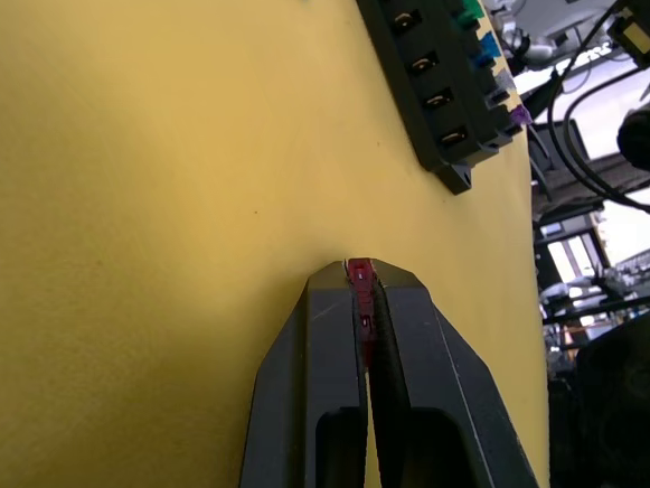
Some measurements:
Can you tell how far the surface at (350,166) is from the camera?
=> 12.5 cm
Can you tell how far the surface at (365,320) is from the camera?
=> 8.2 cm
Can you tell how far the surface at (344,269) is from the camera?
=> 9.9 cm
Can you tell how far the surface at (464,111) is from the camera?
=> 16.8 cm
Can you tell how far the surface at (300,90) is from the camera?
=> 11.5 cm
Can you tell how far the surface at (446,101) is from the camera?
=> 17.2 cm
